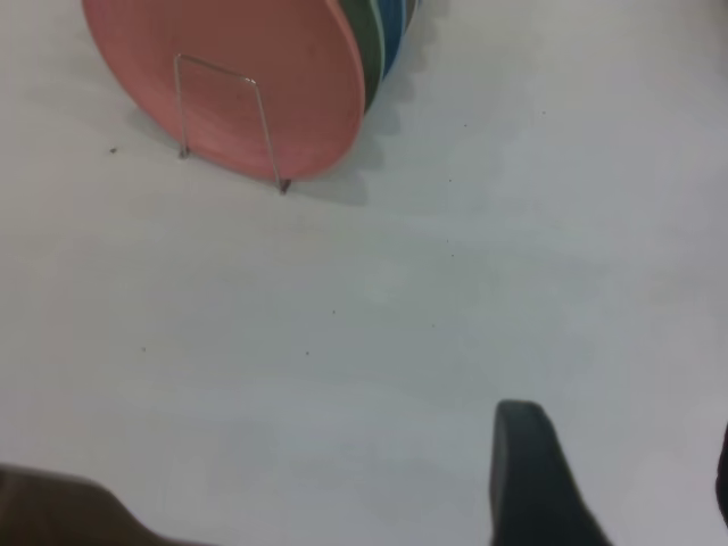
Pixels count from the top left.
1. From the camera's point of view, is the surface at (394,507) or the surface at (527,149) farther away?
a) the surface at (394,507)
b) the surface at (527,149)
b
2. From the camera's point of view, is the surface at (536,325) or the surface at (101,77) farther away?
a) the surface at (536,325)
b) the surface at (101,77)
b
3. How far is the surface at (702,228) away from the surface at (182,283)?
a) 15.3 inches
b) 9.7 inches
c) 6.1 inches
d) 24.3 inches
a
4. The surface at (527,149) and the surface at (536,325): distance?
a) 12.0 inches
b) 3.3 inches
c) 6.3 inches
c
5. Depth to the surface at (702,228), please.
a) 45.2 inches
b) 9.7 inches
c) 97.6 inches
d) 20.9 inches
d
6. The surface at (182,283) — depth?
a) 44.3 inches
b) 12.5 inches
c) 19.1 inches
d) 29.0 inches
c
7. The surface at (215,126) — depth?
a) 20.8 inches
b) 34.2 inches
a
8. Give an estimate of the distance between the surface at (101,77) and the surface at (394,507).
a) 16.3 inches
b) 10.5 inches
a
